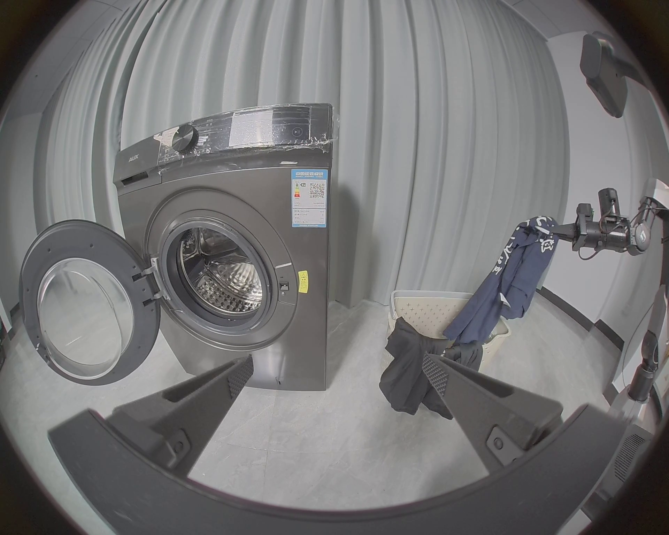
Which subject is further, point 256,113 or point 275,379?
point 275,379

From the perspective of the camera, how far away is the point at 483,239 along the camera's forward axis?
0.958 meters

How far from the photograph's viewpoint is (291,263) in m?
0.382

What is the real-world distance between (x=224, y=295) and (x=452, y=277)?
1.341 metres

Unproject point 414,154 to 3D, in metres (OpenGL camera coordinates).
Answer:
(0.402, 0.562, -0.769)

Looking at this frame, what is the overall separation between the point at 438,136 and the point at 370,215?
0.563 metres

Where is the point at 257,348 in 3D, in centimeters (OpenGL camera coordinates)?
(-22.7, -24.2, -48.0)

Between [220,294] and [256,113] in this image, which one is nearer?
[256,113]

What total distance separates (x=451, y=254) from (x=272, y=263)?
1059mm

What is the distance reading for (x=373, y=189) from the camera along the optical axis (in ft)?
2.907

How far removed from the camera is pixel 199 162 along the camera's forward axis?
0.278 meters

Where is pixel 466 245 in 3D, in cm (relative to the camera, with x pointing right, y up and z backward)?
(87.1, 13.9, -103.0)

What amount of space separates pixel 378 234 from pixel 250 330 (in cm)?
80.8

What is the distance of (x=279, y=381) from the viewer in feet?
1.809

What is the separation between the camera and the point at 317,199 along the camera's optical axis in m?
0.327

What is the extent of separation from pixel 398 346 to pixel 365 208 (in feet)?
2.210

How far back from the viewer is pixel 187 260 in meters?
0.571

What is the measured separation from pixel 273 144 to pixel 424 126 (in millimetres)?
893

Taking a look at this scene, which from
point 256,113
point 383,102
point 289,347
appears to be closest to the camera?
point 256,113

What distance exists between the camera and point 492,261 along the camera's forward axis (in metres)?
1.061

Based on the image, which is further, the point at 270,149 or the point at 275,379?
the point at 275,379

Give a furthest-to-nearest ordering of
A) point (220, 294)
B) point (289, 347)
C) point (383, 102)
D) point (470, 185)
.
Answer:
point (470, 185), point (383, 102), point (220, 294), point (289, 347)

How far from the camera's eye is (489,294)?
0.419 meters
